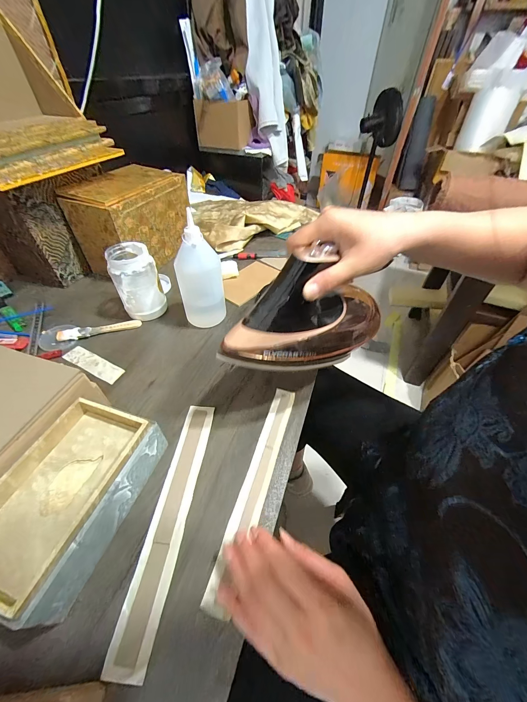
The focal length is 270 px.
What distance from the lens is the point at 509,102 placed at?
5.543 feet

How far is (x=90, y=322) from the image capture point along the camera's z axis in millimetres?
533

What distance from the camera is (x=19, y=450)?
279 mm

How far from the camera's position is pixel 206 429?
375mm

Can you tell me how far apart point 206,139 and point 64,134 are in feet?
2.684

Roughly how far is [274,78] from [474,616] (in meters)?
1.625

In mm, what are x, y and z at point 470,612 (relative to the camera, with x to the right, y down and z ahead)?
(130, 165, 171)

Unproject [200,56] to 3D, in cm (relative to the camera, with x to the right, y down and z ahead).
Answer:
(-23.2, -108.0, 99.6)

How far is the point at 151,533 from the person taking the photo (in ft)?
0.957

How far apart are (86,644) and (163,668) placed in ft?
0.240

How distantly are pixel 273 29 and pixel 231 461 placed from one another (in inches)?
59.69

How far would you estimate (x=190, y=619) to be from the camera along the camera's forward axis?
24.9cm

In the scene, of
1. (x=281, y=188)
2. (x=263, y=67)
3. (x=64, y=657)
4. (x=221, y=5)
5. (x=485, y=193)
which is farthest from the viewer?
(x=281, y=188)

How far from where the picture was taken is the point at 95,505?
0.255 meters

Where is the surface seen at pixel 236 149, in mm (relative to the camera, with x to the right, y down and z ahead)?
(-120, -889, 1199)

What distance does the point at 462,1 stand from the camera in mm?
1675

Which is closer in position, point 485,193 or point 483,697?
point 483,697

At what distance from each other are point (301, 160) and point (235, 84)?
1.667 ft

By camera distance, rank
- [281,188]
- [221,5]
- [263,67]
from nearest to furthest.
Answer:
[221,5] < [263,67] < [281,188]

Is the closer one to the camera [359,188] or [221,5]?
[221,5]

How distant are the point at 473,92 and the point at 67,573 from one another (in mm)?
2813

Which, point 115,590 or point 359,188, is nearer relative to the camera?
point 115,590

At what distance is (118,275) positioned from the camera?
45.7cm
